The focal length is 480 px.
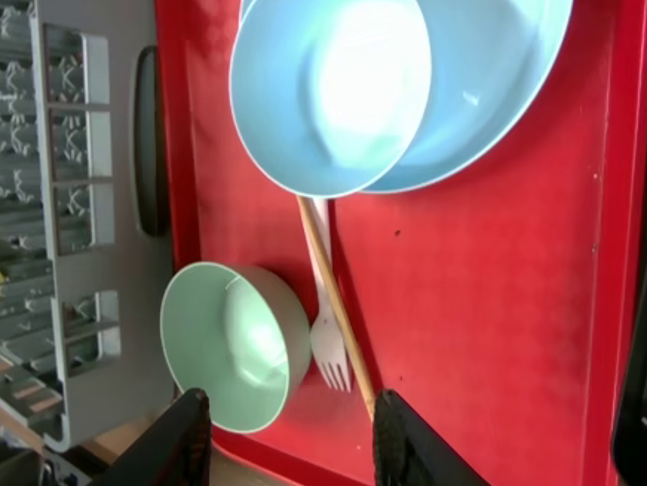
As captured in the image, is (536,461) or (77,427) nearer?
(536,461)

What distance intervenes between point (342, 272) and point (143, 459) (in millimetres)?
253

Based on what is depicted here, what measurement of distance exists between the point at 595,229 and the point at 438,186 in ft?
0.26

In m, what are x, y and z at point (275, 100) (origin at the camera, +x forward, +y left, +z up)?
(0.291, 0.030, 0.087)

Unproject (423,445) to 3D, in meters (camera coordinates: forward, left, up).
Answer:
(0.071, -0.014, -0.029)

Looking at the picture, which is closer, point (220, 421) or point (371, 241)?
point (371, 241)

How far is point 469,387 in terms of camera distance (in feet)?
0.92

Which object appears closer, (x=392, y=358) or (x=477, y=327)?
(x=477, y=327)

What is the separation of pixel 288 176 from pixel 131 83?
6.36 inches

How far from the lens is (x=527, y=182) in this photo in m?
0.25

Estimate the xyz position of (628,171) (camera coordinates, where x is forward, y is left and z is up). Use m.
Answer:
(0.212, -0.129, 0.030)

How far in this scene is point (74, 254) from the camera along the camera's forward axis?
0.33 m

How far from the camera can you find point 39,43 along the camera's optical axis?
28.8 cm

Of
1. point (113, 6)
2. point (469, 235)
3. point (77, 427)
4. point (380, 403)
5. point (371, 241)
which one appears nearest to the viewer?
point (380, 403)

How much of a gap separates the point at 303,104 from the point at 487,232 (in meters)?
0.13

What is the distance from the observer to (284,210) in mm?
329

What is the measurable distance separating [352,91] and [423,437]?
0.24 metres

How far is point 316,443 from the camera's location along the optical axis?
350 millimetres

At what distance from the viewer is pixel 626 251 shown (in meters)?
0.21

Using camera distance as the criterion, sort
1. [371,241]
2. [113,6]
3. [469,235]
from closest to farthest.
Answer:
1. [469,235]
2. [371,241]
3. [113,6]

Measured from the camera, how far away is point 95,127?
33.1 cm

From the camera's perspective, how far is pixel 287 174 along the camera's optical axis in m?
0.27

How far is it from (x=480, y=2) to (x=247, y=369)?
289 mm
